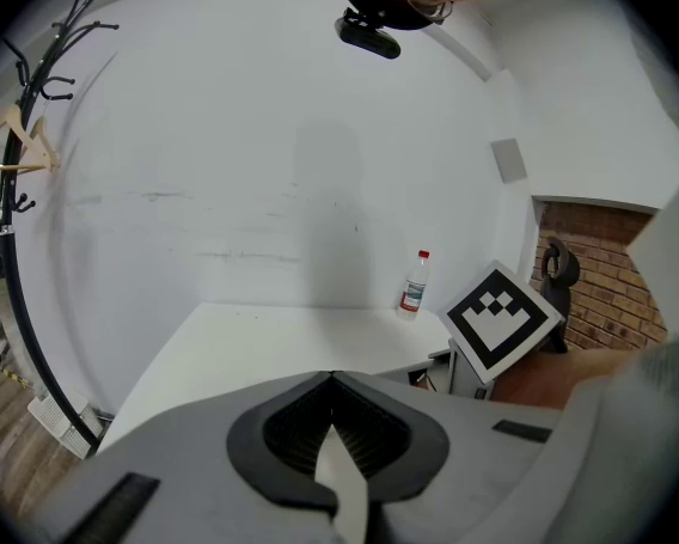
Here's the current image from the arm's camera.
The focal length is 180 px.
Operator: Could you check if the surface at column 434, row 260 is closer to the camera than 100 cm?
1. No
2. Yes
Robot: 2
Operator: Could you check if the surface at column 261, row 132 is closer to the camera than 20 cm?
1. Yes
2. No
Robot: 2
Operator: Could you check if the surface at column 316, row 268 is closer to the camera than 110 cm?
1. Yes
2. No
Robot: 1
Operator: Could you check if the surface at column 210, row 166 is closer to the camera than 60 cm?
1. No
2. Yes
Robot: 2
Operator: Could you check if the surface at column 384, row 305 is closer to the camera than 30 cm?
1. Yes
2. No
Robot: 2
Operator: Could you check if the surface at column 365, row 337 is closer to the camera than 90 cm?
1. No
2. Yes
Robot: 2
